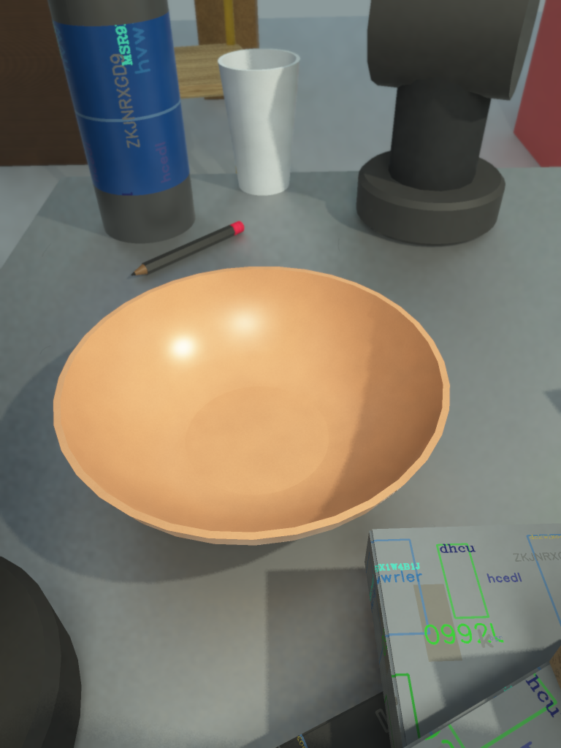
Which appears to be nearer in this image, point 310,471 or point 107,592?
point 107,592

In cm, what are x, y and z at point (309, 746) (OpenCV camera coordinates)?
(0.9, 11.5, 17.9)

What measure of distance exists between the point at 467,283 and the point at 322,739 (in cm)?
31.2

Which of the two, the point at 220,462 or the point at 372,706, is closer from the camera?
the point at 372,706

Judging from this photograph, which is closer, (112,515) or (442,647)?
(442,647)

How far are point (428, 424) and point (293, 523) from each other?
0.073 m

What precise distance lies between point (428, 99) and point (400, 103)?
2.6 centimetres

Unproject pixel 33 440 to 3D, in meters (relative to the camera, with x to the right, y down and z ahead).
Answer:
(-0.130, 0.035, 0.307)

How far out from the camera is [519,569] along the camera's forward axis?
0.646 ft

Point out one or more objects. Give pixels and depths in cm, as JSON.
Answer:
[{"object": "bowl", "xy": [251, 405], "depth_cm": 31.8}, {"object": "pencil", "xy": [189, 249], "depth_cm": 43.7}]

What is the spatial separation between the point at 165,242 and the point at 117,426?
8.53 inches

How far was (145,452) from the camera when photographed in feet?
0.938

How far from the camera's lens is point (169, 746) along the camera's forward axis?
20.1 centimetres

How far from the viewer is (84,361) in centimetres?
28.5

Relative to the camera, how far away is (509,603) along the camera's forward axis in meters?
0.188

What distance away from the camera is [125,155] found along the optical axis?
0.411 metres

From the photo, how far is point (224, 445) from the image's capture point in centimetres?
29.7

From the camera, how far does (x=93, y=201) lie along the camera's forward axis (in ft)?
1.692
